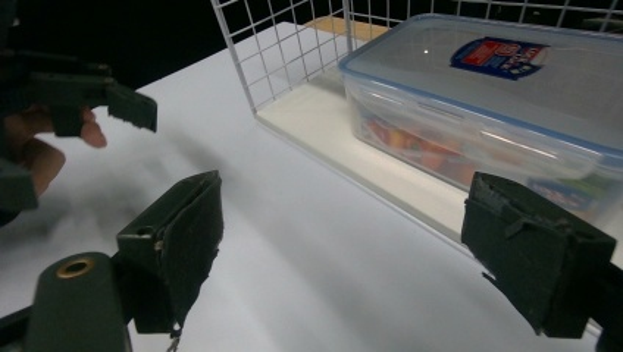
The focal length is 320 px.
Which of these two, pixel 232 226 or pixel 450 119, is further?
pixel 232 226

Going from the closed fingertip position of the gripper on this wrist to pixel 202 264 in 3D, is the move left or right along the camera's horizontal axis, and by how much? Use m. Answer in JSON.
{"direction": "left", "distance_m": 0.036}

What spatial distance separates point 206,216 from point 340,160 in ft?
0.641

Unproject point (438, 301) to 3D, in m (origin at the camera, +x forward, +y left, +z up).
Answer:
(0.186, -0.075, -0.073)

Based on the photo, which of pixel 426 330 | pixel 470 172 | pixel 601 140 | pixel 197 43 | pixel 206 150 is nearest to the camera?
pixel 601 140

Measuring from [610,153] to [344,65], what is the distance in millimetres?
165

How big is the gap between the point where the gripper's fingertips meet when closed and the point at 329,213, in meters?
0.137

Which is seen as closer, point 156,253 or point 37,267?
point 156,253

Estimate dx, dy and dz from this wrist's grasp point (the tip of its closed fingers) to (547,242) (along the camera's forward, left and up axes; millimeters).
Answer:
(-46, -41, -6)

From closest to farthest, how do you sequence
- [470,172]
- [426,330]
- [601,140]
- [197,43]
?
[601,140] < [426,330] < [470,172] < [197,43]

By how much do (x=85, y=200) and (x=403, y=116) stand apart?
0.301m

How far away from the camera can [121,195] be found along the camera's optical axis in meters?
0.303

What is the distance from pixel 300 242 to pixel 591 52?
227 millimetres

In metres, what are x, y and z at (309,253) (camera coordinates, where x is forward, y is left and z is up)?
(0.225, 0.001, -0.054)

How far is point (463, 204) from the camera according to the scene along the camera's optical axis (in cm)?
21.2

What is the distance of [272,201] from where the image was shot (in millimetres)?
266

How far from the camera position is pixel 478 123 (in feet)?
0.582

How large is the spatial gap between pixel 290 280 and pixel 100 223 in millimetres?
187

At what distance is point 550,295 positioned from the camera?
0.067m

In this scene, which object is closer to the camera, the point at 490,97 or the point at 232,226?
the point at 490,97

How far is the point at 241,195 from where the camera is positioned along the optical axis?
0.912ft

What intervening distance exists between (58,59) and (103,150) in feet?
0.544

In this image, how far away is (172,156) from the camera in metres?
0.337

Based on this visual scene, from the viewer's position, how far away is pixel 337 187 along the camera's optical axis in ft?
0.873

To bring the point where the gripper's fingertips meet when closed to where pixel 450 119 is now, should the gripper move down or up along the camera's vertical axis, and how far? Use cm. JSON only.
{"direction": "up", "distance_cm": 4.3}

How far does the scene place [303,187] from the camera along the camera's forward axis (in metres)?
0.273

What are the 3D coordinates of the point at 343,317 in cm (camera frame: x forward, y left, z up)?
(18.9, -2.0, -8.4)
